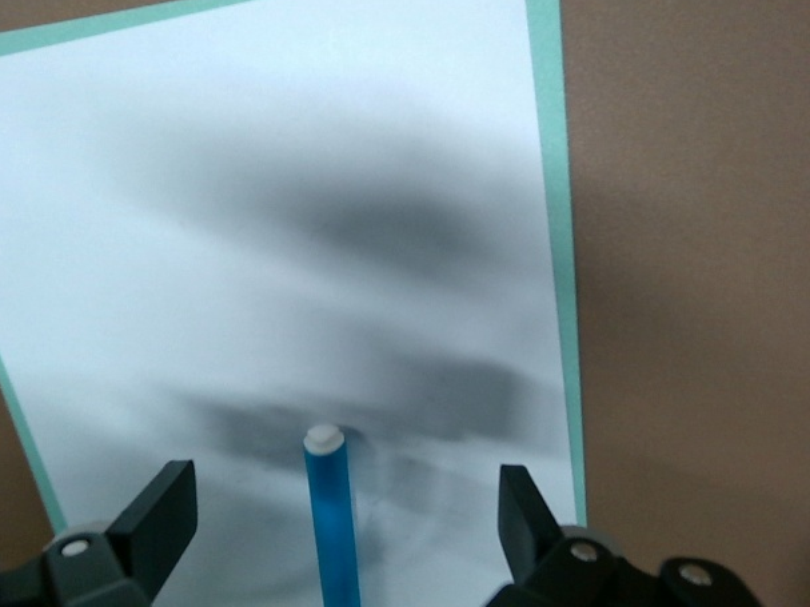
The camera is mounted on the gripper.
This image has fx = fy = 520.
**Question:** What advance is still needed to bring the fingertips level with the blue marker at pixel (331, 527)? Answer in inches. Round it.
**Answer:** approximately 1 in

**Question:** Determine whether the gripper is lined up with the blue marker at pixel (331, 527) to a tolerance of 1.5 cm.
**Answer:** no

